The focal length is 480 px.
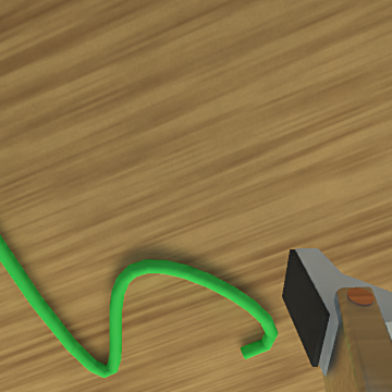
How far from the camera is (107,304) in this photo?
0.529ft

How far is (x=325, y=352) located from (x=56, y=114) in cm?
8.8

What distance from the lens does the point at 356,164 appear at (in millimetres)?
150

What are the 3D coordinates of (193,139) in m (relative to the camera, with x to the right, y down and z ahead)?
(-0.001, -0.016, 0.139)

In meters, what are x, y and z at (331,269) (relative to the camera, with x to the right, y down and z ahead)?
(0.027, 0.015, 0.102)

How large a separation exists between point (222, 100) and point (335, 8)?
0.036 metres

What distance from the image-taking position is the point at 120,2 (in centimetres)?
11.9

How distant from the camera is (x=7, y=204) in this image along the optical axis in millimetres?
139

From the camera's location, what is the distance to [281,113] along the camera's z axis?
0.139 m

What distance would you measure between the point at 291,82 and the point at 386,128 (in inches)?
1.28

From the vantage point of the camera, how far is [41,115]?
129 mm

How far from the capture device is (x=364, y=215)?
15.9cm

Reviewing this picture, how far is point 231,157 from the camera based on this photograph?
0.143 meters

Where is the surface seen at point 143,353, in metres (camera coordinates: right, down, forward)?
(-0.019, 0.057, 0.174)

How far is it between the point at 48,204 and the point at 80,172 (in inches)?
0.56

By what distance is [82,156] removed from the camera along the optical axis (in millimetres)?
136
